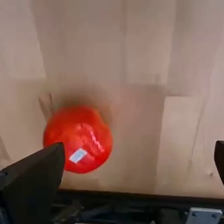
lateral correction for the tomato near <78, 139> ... left
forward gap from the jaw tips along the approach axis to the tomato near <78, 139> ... 104 millimetres
